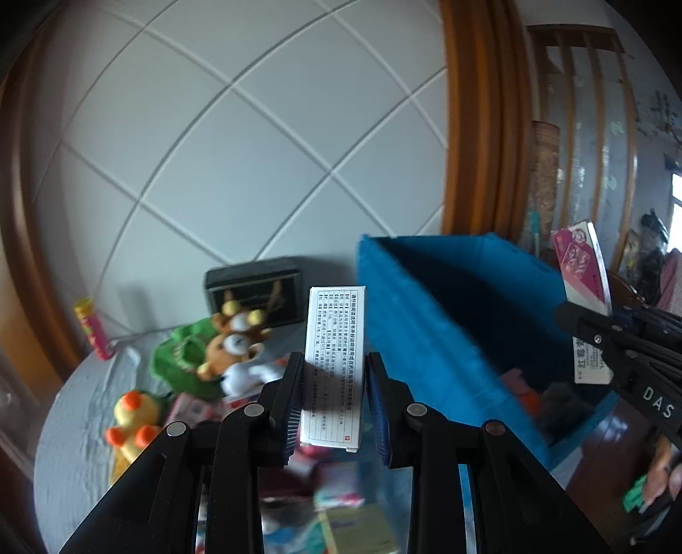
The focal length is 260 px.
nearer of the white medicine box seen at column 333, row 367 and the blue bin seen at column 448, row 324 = white medicine box
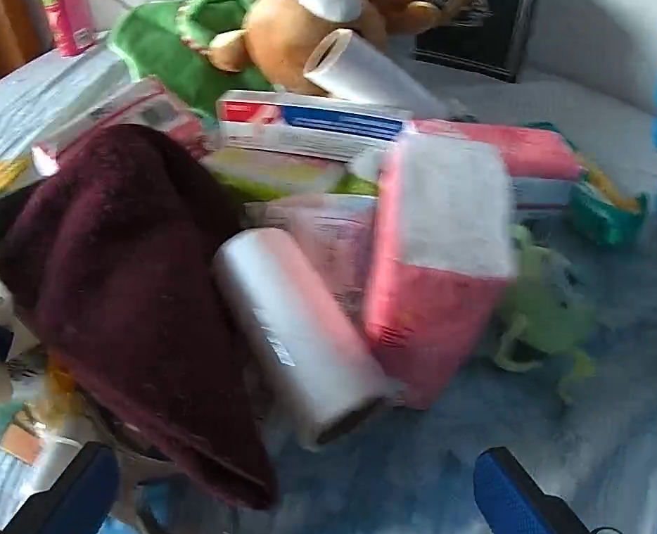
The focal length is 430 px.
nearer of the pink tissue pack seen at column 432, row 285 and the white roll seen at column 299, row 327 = pink tissue pack
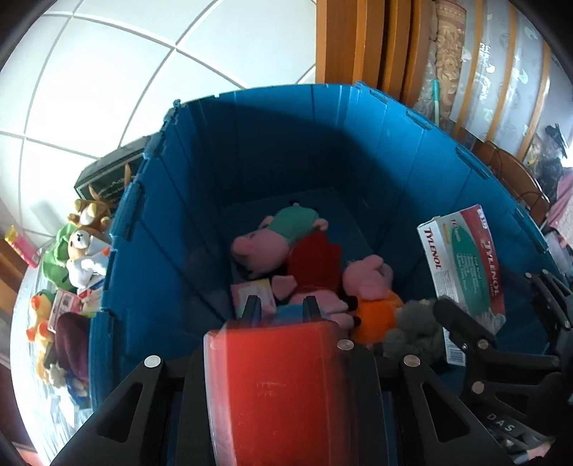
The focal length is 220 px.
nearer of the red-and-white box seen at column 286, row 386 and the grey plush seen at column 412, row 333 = red-and-white box
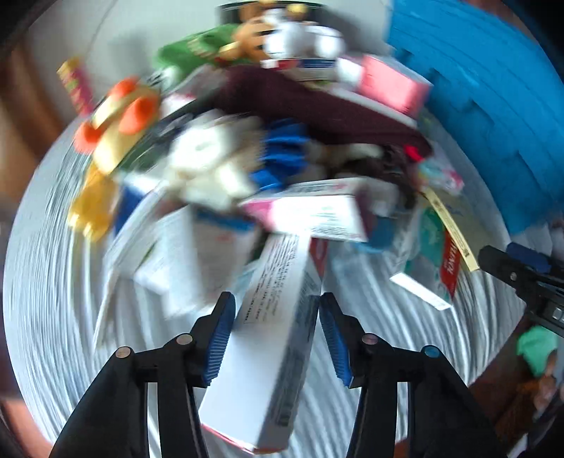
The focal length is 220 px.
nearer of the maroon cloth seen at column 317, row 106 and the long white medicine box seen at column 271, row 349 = long white medicine box
